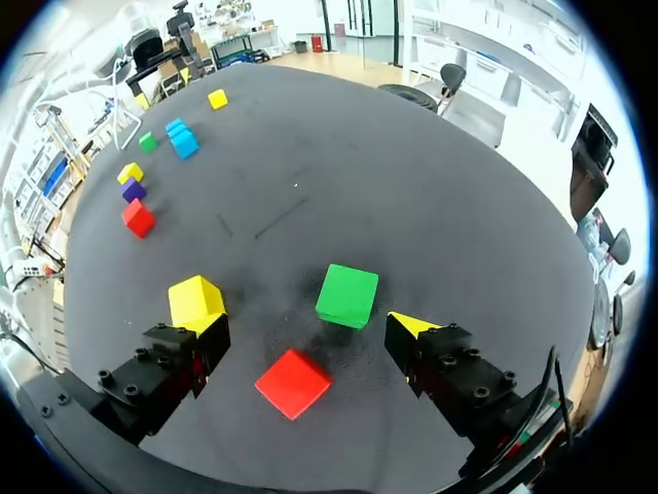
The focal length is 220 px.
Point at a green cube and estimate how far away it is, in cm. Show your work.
Pixel: (349, 294)
Edge pixels: (321, 290), (373, 303)
Size in the image = sqrt((373 - 321)^2 + (303 - 290)^2) = 54 px
Physical size ≈ 2.9 cm
Distance = focal length * physical size / size in the image = 220 * 2.9 / 54 = 11.8 cm
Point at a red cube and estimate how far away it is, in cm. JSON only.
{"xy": [293, 384], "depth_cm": 9.3}
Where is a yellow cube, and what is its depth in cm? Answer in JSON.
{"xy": [196, 298], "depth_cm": 12.2}
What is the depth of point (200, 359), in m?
0.068
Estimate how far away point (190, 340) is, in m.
0.066
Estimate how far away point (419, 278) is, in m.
0.143
